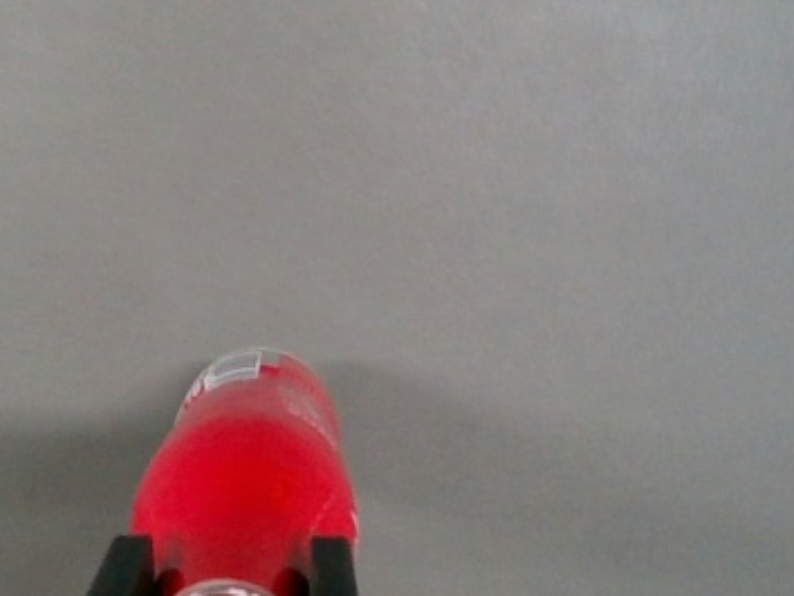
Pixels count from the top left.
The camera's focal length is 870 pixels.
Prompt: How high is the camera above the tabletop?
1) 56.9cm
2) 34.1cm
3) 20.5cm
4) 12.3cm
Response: 2

